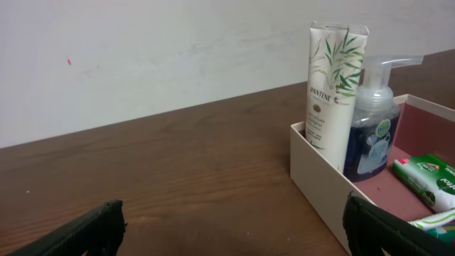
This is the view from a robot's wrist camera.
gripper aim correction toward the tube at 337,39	right by 4.0in / up by 2.1in
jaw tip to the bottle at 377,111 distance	10.1in
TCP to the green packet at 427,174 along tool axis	6.2in
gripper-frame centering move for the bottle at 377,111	right by 6.9in / down by 1.1in
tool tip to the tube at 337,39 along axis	6.4in
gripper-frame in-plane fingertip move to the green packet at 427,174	right by 9.6in / down by 4.0in
